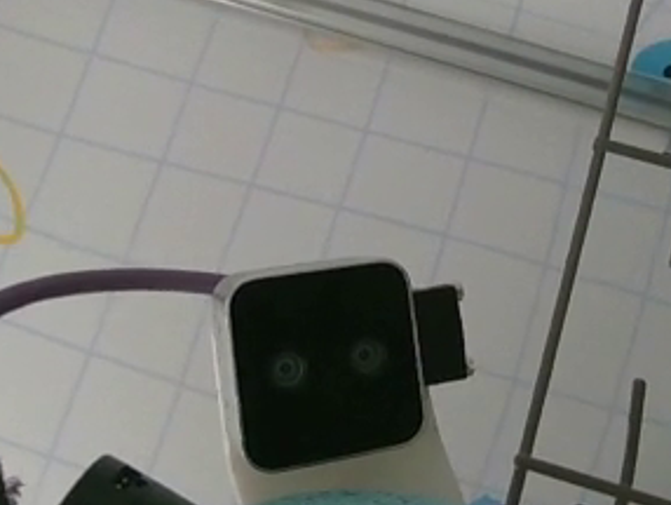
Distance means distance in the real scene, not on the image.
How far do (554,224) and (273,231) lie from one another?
8.88 inches

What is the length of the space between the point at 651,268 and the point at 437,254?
169mm

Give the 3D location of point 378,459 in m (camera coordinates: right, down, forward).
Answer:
(0.010, 0.045, 0.206)

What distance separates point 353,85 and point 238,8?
119 mm

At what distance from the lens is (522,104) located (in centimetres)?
75.1

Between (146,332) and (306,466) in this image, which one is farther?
(146,332)

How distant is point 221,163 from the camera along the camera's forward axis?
75.3 cm

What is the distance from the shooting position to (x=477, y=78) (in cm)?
75.3

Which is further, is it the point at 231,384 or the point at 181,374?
the point at 181,374

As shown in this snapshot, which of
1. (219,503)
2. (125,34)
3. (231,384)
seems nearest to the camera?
(231,384)

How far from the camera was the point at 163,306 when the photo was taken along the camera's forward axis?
73.7 centimetres

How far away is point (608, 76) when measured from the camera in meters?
0.723

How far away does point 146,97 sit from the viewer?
76.3 cm

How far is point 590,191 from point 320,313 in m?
0.175

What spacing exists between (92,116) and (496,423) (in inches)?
16.11

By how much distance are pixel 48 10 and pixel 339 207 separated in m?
0.306

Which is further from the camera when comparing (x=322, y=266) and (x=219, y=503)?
(x=219, y=503)

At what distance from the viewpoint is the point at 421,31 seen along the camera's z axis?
0.734 metres

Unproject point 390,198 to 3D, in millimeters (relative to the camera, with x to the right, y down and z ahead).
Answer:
(45, -44, 743)

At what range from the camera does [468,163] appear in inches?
29.34

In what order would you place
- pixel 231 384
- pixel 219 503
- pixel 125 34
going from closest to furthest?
pixel 231 384, pixel 219 503, pixel 125 34

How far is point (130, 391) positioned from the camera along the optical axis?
0.729m

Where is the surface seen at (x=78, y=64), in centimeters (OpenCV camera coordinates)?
(-21.8, -15.9, 77.0)
